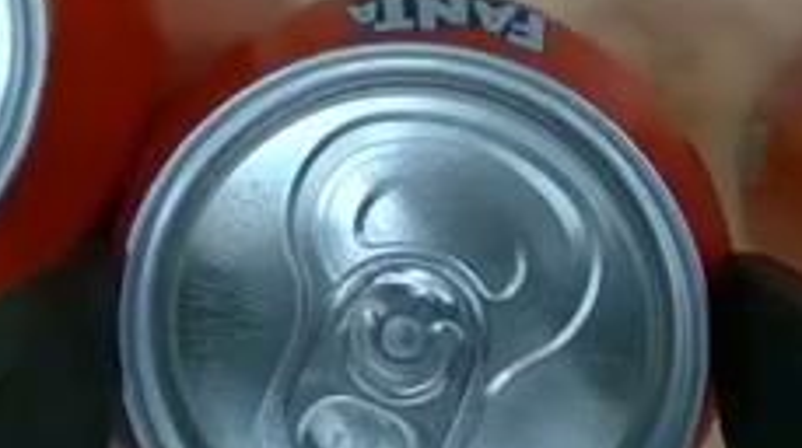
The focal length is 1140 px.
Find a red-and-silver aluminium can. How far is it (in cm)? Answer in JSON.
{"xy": [429, 236], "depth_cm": 9.9}
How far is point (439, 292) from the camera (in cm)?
9.9
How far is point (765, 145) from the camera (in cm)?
20.2
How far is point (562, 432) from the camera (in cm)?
9.9
